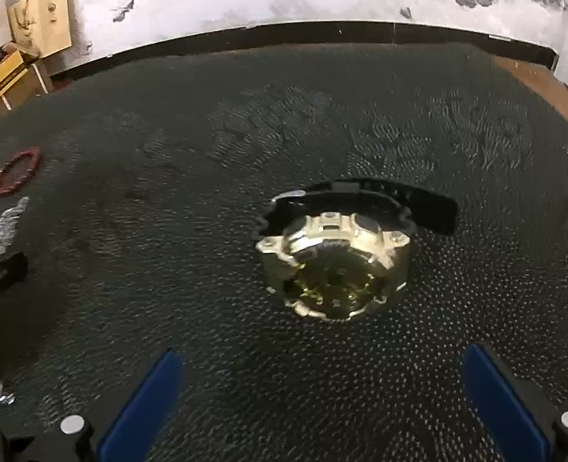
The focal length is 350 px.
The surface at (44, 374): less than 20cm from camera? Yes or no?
yes

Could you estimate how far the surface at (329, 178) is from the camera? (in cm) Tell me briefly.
I'd say 19.5cm.

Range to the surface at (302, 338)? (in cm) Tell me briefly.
I'd estimate 14.0cm.

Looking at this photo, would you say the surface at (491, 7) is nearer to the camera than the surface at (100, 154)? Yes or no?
no

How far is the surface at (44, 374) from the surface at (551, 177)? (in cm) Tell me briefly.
roughly 32.2cm

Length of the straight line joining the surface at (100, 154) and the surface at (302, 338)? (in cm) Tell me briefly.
21.1cm or so.

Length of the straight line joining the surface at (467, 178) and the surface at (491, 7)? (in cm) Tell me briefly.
148.2cm

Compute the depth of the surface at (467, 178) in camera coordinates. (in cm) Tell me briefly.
Maybe 18.5cm.

